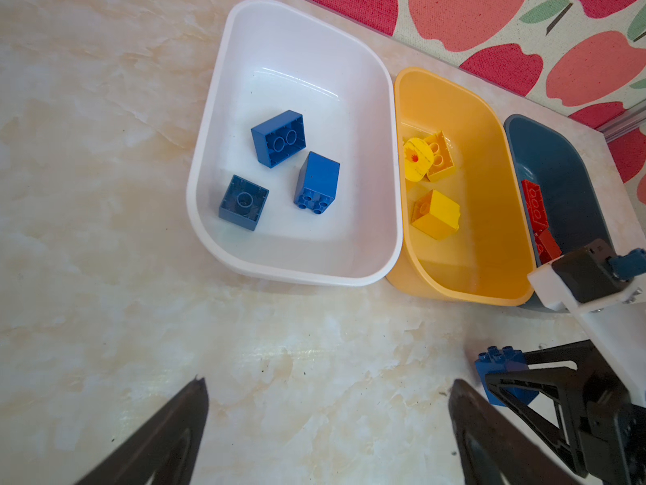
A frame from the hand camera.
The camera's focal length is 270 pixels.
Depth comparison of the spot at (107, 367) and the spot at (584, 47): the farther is the spot at (584, 47).
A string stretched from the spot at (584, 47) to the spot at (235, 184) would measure 66.9 centimeters.
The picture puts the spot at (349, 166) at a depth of 30.6 centimeters.
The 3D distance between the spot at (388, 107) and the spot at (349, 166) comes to 6.9 centimeters.
